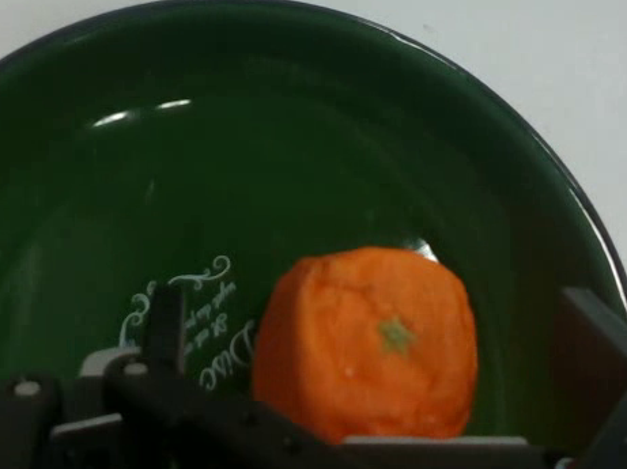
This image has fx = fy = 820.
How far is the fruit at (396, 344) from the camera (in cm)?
21.5
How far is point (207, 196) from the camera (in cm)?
26.1
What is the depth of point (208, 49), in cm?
25.7
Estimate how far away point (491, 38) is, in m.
0.294
